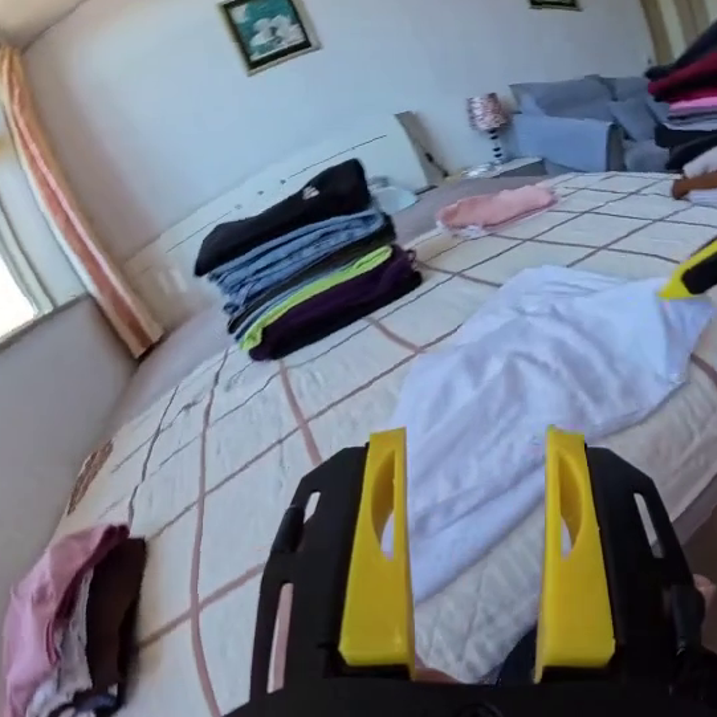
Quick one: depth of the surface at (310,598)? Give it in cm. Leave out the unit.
6.7
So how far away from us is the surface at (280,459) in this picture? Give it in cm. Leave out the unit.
44.8
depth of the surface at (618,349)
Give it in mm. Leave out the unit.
303
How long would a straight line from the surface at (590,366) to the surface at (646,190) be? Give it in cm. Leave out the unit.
76.8
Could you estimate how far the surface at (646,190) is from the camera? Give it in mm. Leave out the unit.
707
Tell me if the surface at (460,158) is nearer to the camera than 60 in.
No
